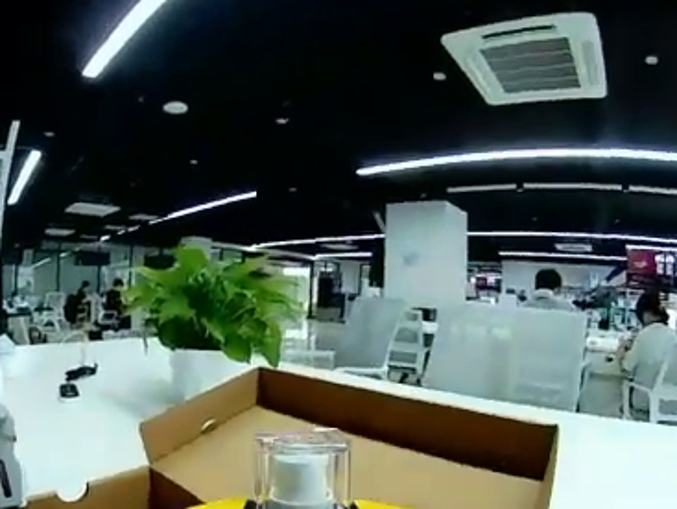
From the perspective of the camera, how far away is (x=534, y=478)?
0.226m

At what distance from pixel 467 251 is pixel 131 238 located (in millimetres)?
4939

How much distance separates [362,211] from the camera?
5.322 m

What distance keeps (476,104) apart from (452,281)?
3.146m

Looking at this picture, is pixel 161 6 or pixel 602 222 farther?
pixel 602 222

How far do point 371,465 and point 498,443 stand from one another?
0.102m

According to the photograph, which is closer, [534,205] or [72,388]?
[72,388]

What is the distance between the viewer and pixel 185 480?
0.248 meters

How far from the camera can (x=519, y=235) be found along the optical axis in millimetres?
5238

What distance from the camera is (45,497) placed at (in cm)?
17.9

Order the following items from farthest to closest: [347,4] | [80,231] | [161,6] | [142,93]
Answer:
[80,231]
[142,93]
[347,4]
[161,6]

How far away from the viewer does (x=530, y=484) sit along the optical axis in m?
0.220

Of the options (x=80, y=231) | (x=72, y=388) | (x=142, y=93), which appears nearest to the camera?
(x=72, y=388)

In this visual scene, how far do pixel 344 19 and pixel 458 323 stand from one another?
1.978 metres

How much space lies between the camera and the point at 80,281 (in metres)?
4.819

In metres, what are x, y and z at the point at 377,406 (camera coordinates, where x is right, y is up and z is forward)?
(0.036, -0.129, 0.315)

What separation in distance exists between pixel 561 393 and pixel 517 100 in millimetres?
2368

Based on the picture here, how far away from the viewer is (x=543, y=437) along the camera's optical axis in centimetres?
23.4

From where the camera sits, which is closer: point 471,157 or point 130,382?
point 130,382

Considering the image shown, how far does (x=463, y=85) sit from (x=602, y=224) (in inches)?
143.35

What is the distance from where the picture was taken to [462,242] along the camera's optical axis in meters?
5.636

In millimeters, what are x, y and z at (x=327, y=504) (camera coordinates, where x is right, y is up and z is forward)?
(-1, -66, 88)

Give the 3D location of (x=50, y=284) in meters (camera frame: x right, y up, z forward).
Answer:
(-4.206, -0.265, 4.587)
